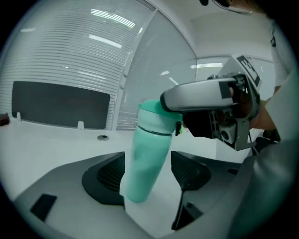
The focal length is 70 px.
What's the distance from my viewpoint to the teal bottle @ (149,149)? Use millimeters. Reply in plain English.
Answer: The teal bottle @ (149,149) has a depth from the camera of 88 mm.
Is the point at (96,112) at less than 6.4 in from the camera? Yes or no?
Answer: No
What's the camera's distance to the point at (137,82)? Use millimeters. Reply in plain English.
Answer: In this image, the depth of the point at (137,82) is roughly 540 mm.
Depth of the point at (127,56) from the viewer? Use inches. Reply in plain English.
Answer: The camera sees the point at (127,56) at a depth of 17.0 in.
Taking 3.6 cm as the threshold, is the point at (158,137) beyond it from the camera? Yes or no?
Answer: Yes
